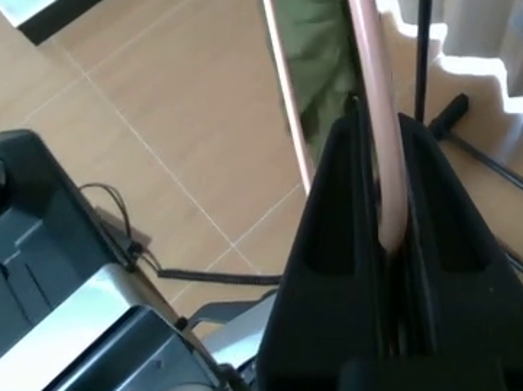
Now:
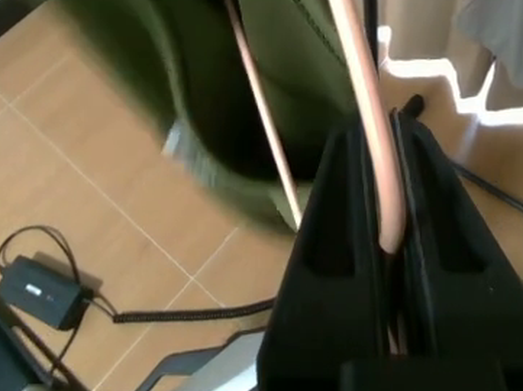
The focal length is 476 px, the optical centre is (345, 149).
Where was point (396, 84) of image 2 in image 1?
[445, 80]
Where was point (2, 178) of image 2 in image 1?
[72, 139]
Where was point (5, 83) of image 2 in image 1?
[83, 54]
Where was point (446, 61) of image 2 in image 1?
[498, 61]
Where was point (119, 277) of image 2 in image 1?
[167, 237]
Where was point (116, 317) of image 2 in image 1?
[161, 272]
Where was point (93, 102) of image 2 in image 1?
[159, 77]
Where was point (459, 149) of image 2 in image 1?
[502, 149]
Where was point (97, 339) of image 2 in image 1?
hidden
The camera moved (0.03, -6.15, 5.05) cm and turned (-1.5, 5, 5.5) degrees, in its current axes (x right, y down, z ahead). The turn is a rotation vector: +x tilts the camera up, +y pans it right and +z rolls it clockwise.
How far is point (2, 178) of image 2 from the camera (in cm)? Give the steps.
Same point in image 1: (72, 139)
Lens distortion: small
Corrected for the turn = (72, 139) rotated by (1.5, -5, -5.5) degrees = (13, 155)
Parallax in y = 155 - 178 = -23 px
Pixels from centre = 155 - 149 = 6 px
Depth = (focal length · move down - pixels from centre · move ahead) / parallax = (476 · (-6.15) - 6 · 5.05) / (-23) = (-2927.4 - 30.3) / (-23) = -2957.7 / (-23) = 128.6 cm
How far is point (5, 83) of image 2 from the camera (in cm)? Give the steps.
Same point in image 1: (83, 54)
Lens distortion: small
Corrected for the turn = (83, 54) rotated by (1.5, -5, -5.5) degrees = (15, 65)
Parallax in y = 65 - 83 = -18 px
Pixels from centre = 65 - 149 = -84 px
Depth = (focal length · move down - pixels from centre · move ahead) / parallax = (476 · (-6.15) - (-84) · 5.05) / (-18) = (-2927.4 - (-424.2)) / (-18) = -2503.2 / (-18) = 139.1 cm
